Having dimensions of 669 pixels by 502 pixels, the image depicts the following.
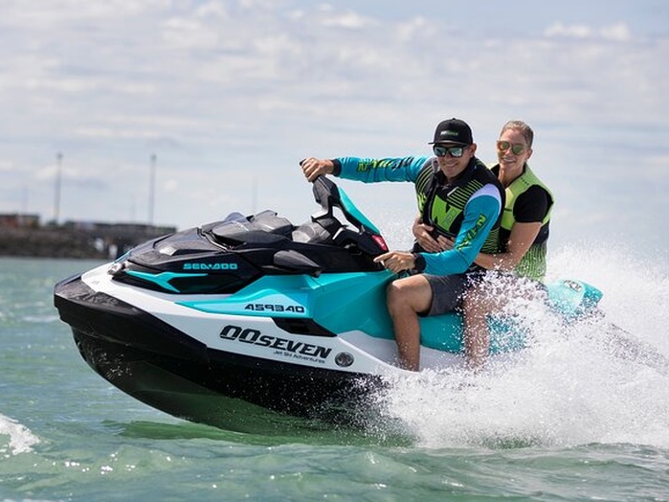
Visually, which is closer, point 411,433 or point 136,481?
point 136,481

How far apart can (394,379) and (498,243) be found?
1070 mm

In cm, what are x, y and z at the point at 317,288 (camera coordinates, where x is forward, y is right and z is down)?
(1183, -9, 20)

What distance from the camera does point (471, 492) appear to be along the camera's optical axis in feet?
32.8

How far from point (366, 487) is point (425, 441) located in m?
2.16

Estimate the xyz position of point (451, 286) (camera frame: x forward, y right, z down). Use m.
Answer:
(12.23, 0.63, 0.19)

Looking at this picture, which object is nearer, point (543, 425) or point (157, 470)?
point (157, 470)

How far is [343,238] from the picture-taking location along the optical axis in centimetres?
1212

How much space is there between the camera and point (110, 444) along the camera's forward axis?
11611 millimetres

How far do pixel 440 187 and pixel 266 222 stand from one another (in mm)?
970

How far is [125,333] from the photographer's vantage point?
37.7ft

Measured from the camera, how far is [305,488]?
9.91 m

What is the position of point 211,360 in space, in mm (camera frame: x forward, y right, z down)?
(11602, -625, 559)

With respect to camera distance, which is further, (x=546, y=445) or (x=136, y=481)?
(x=546, y=445)

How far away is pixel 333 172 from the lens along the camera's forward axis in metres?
13.1

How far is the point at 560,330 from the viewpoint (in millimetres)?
12678

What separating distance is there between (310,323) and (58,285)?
4.50ft

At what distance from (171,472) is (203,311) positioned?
1.34 meters

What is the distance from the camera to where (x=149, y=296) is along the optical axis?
37.7ft

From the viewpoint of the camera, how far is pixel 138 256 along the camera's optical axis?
11.9m

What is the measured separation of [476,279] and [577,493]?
7.86ft
